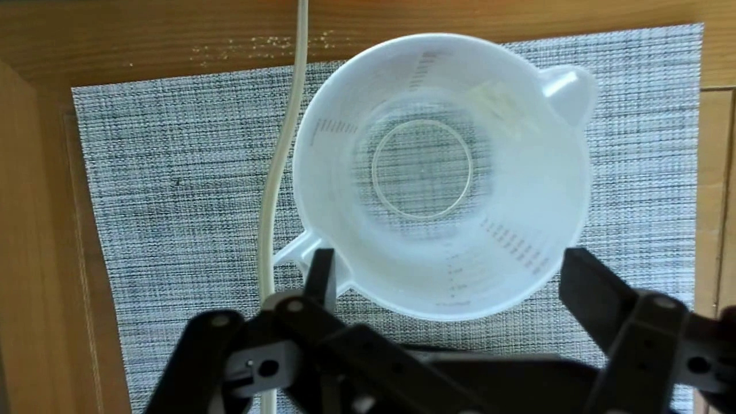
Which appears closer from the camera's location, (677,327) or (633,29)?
(677,327)

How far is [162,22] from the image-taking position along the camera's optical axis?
303mm

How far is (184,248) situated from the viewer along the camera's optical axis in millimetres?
328

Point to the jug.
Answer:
(517, 172)

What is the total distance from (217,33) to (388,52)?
0.175m

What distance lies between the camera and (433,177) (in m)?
0.310

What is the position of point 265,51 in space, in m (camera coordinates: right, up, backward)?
(-0.076, 0.114, -0.302)

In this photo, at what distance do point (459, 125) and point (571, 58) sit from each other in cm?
8.7

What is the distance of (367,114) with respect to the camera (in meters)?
0.295

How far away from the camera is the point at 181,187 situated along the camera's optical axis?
0.321m

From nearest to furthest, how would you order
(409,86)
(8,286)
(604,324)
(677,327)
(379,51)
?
1. (677,327)
2. (604,324)
3. (379,51)
4. (409,86)
5. (8,286)

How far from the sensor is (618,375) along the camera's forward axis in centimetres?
8.0

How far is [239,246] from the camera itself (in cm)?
32.5

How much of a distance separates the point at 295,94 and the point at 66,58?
0.171 m

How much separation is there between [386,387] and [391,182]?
0.239m

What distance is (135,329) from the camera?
0.340 m

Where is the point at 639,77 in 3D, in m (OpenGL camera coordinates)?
(0.185, 0.091, -0.291)

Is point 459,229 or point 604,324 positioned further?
point 459,229
